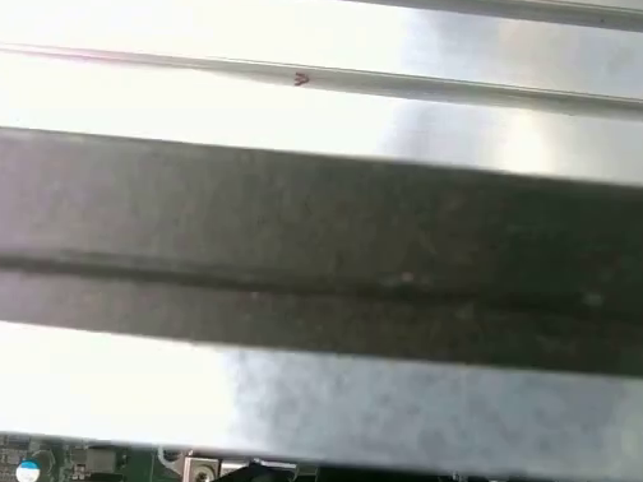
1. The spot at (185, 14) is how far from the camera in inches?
8.3 inches
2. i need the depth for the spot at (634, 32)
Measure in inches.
8.3 inches
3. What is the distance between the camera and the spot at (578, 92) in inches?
8.3 inches
